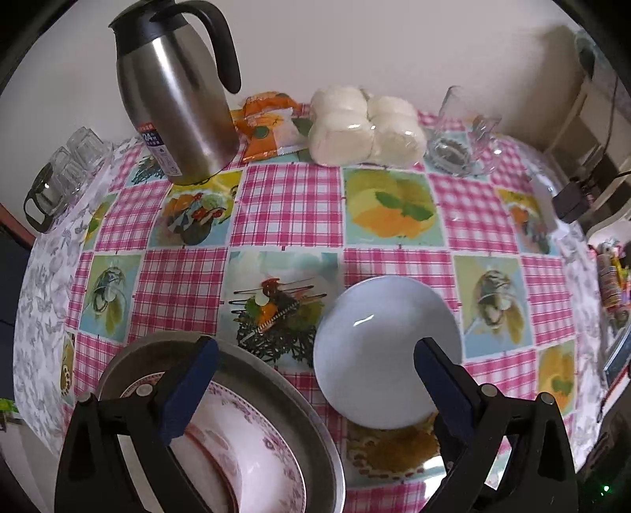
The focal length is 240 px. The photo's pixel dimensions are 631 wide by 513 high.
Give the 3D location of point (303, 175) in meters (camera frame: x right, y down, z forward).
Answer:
(-0.014, -0.118, 0.283)

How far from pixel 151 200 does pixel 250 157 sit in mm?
162

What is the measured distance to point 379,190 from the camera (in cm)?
27.1

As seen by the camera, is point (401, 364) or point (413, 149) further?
point (413, 149)

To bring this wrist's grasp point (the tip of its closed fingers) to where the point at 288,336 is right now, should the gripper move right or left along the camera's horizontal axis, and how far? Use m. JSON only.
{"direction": "left", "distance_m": 0.024}

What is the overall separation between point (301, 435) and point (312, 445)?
0.033ft

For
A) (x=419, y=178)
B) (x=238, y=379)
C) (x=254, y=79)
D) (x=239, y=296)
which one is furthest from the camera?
(x=254, y=79)

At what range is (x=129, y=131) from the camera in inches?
14.27

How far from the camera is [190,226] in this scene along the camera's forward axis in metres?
0.26

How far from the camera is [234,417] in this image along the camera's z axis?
0.517 ft

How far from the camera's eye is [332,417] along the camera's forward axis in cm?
18.7

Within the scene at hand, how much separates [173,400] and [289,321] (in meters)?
0.16

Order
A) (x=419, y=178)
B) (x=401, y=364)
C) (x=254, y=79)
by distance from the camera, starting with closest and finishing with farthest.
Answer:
1. (x=401, y=364)
2. (x=419, y=178)
3. (x=254, y=79)

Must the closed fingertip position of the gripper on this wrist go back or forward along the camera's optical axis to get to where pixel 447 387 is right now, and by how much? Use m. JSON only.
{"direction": "back", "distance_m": 0.055}

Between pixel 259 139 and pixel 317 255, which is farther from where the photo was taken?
pixel 259 139

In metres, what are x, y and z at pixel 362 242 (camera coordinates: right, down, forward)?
(0.050, -0.030, 0.248)

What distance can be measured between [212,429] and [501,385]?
0.29 meters

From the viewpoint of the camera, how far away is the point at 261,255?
0.24m

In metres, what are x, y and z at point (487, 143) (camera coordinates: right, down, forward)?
(0.213, -0.157, 0.211)

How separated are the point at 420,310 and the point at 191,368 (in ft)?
0.56

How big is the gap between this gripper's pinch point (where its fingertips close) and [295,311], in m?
0.10

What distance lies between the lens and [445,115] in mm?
230

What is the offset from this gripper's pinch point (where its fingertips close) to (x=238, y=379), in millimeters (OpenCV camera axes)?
(-53, 40, 21)

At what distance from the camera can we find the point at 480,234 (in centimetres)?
24.6

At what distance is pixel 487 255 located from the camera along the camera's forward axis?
0.778 ft

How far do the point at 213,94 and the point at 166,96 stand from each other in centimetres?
6.1
